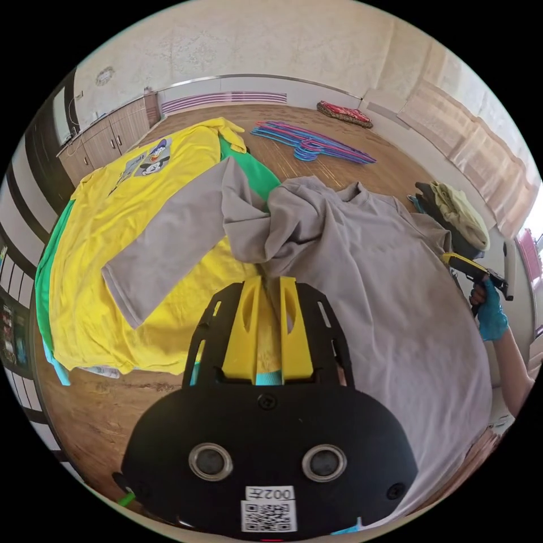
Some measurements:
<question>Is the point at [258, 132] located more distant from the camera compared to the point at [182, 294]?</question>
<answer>yes</answer>
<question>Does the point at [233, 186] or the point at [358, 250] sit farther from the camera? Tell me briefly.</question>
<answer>Looks like the point at [358, 250].</answer>
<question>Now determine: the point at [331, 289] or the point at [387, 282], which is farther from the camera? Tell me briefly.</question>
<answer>The point at [387, 282], I'd say.</answer>
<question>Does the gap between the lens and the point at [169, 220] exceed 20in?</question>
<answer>no</answer>
